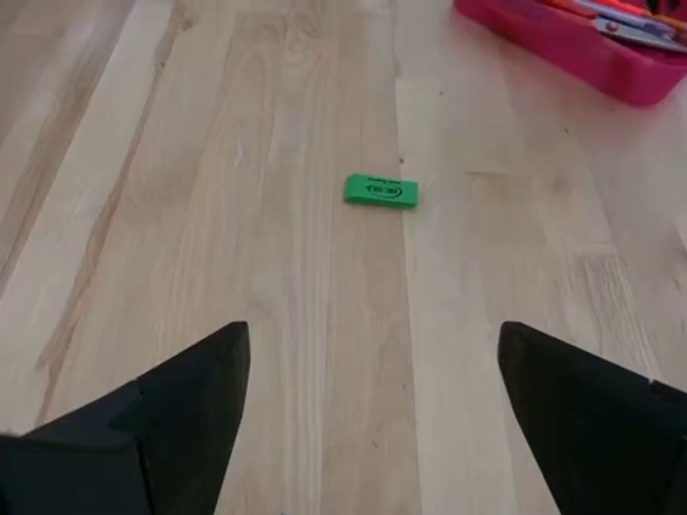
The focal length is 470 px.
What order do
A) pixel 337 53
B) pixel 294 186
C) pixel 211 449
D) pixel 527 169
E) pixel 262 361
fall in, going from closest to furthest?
pixel 211 449 → pixel 262 361 → pixel 294 186 → pixel 527 169 → pixel 337 53

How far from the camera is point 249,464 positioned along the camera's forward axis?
22.1 cm

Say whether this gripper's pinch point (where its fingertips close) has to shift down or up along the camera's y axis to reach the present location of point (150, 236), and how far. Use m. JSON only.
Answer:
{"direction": "up", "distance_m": 0.032}

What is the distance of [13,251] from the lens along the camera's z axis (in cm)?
27.1

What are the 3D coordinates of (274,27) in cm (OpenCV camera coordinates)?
(-6.2, -20.3, 40.7)

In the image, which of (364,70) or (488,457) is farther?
(364,70)

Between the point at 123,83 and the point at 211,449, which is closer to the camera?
the point at 211,449

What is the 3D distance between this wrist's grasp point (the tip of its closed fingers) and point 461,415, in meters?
0.156

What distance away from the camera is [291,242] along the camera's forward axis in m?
0.289

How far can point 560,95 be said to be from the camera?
1.264 feet

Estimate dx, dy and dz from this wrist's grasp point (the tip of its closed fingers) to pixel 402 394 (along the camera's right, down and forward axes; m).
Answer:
(0.024, 0.053, 0.135)

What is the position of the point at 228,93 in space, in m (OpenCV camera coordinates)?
(-0.090, -0.127, 0.357)

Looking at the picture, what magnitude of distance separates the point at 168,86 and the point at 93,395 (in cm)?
24.0

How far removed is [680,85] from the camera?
15.92 inches

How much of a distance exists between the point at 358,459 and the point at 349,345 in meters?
0.059

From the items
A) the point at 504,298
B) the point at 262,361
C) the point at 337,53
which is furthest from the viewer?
the point at 337,53

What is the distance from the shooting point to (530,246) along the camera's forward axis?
301 mm

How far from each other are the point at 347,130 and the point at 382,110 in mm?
37

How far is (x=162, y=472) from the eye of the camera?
63 millimetres

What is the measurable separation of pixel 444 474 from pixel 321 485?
6.0 centimetres

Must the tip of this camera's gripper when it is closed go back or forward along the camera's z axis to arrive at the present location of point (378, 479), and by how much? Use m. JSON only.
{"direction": "forward", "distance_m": 0.112}

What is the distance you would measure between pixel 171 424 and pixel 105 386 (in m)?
0.200

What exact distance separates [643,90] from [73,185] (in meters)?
0.429

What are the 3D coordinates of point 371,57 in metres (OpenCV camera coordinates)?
(0.023, -0.169, 0.393)

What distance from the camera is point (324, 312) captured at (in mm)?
266

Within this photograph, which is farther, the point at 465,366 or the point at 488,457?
the point at 465,366

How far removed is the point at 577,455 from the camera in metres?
0.079
